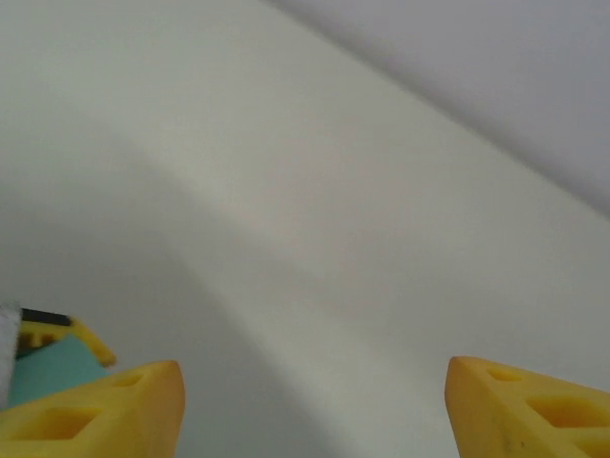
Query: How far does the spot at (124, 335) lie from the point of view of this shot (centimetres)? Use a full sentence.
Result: From the lens, the spot at (124, 335) is about 28.8 centimetres away.
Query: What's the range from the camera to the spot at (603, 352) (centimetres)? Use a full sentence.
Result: By my estimate, the spot at (603, 352) is 34.5 centimetres from the camera.
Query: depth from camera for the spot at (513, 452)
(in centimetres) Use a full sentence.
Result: From where the picture was taken, the spot at (513, 452) is about 6.6 centimetres away.
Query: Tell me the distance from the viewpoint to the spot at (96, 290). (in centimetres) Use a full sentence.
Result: The spot at (96, 290) sits 30.0 centimetres from the camera.
